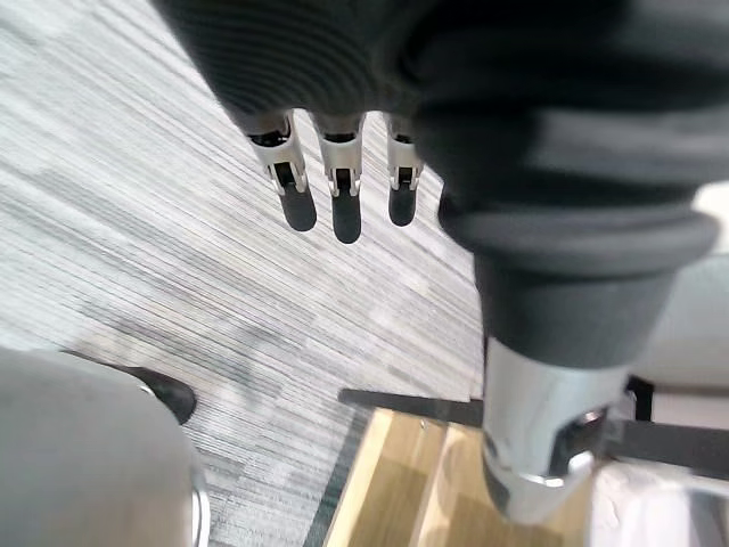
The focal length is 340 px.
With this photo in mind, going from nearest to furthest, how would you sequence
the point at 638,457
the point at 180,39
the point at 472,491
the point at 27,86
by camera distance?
the point at 180,39 < the point at 638,457 < the point at 472,491 < the point at 27,86

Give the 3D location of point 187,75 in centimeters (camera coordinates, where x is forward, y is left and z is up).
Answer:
(58.3, 31.6, 34.9)

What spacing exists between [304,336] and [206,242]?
22.1cm

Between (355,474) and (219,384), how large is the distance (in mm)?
242

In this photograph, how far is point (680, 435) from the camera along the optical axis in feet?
0.62

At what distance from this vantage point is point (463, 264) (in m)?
0.80

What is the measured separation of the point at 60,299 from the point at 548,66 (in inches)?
23.63

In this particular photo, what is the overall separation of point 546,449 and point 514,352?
0.074ft

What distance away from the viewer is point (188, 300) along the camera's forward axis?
0.52m

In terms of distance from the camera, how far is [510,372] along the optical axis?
6.3cm

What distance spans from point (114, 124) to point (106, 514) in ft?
1.85

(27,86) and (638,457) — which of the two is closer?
(638,457)

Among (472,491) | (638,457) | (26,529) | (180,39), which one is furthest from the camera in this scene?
(472,491)

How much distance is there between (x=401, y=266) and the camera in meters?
0.72

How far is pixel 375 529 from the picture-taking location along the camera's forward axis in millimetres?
471

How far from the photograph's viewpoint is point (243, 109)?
78 mm

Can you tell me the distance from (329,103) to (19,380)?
0.734 ft

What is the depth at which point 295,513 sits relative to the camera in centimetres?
53.8

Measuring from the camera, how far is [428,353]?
709mm

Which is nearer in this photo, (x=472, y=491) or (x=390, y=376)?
(x=472, y=491)

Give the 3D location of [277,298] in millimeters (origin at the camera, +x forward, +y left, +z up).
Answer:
(587, 166, -26)

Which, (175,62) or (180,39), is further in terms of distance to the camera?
(175,62)

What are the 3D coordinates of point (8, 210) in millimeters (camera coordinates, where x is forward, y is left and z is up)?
(441, 475, 93)
